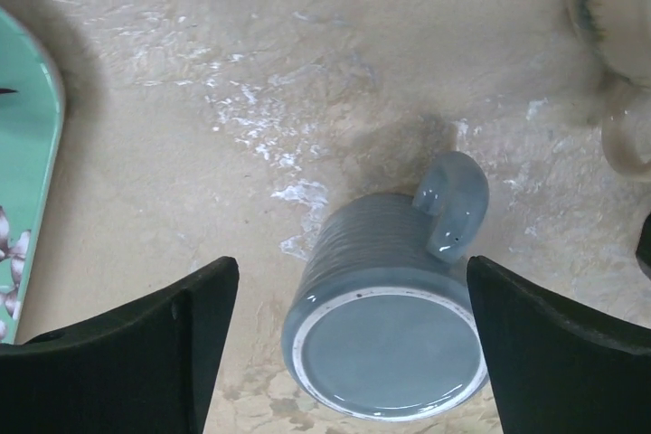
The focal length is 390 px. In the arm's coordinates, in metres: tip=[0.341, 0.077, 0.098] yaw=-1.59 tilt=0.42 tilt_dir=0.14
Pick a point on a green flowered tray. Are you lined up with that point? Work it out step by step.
Green flowered tray: at (14, 122)
Going straight down, the gripper lands at: (363, 178)
Gap right in the image ≈ -0.193 m
Gap up in the image ≈ 0.032 m
Image right, in the arm's axes = (cos(yaw), sin(yaw)) = (cos(-1.59), sin(-1.59)) = (-0.019, -1.000)
Image up, in the arm's axes = (-sin(yaw), cos(yaw)) = (1.000, -0.019)
Move = gap right · image right + gap up · image up = -0.193 · (-0.019, -1.000) + 0.032 · (1.000, -0.019) = (0.036, 0.192) m
Goal = tip + move = (0.341, 0.077) + (0.036, 0.192) = (0.377, 0.269) m
Distance to move = √(0.036² + 0.192²) = 0.195 m
Lined up (within 0.02 m)? 0.195 ≥ 0.02, so no
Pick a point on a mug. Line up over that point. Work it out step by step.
Mug: at (382, 350)
Going straight down, the gripper lands at: (363, 178)
Gap right in the image ≈ 0.013 m
Gap up in the image ≈ -0.053 m
Image right, in the arm's axes = (cos(yaw), sin(yaw)) = (cos(-1.59), sin(-1.59)) = (-0.019, -1.000)
Image up, in the arm's axes = (-sin(yaw), cos(yaw)) = (1.000, -0.019)
Move = gap right · image right + gap up · image up = 0.013 · (-0.019, -1.000) + (-0.053) · (1.000, -0.019) = (-0.053, -0.012) m
Goal = tip + move = (0.341, 0.077) + (-0.053, -0.012) = (0.288, 0.065) m
Distance to move = √((-0.053)² + (-0.012)²) = 0.054 m
Lined up before moving (within 0.02 m)? 0.054 ≥ 0.02, so no
